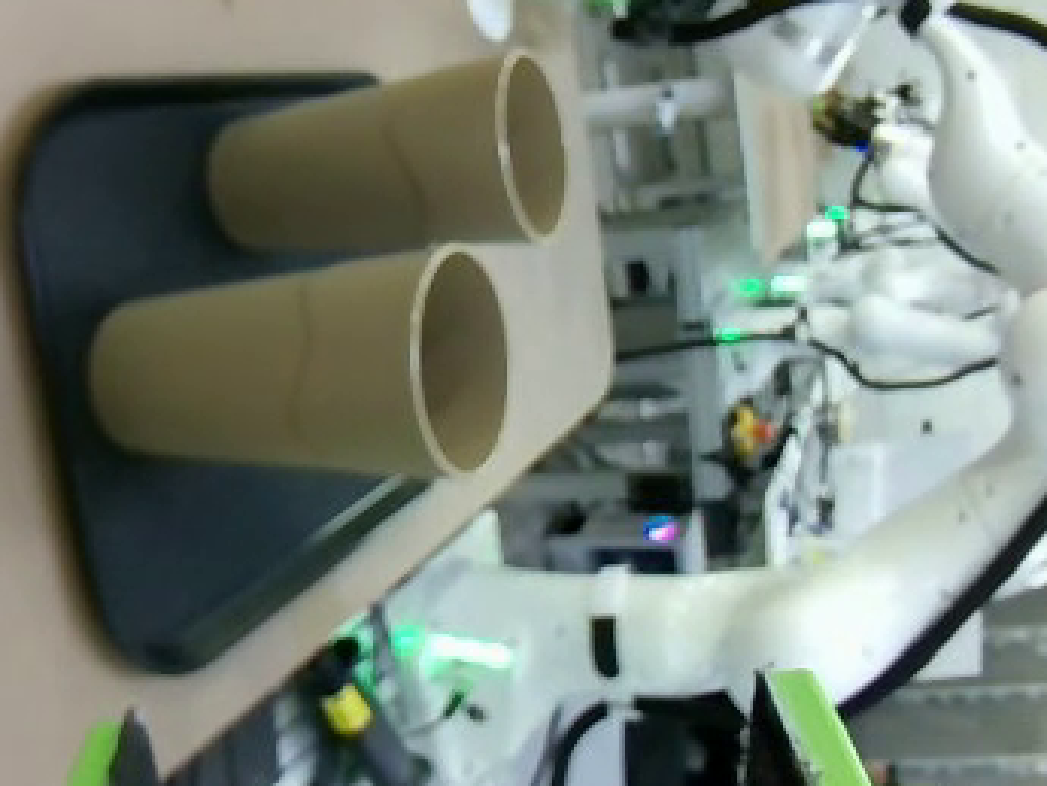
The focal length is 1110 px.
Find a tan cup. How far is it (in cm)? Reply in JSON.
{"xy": [365, 365], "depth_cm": 37.1}
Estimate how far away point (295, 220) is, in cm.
50.9
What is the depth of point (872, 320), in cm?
216.4
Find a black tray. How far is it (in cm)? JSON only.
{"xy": [198, 553], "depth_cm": 50.6}
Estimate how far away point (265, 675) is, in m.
0.544
